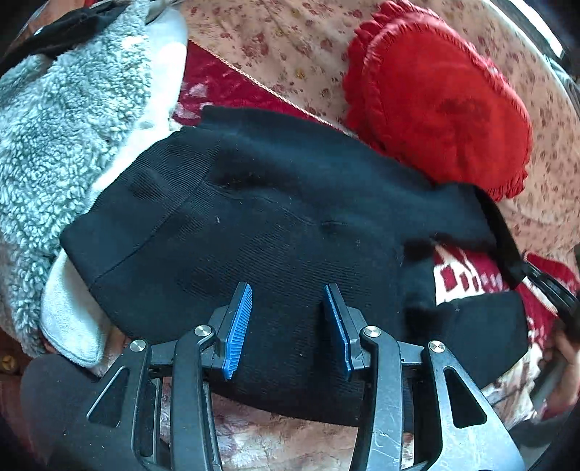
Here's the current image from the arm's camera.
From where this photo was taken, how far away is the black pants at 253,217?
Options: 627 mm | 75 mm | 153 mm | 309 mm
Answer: 153 mm
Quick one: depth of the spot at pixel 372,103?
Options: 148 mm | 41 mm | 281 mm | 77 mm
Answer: 281 mm
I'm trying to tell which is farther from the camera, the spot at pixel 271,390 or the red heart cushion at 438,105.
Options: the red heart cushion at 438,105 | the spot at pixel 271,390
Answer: the red heart cushion at 438,105
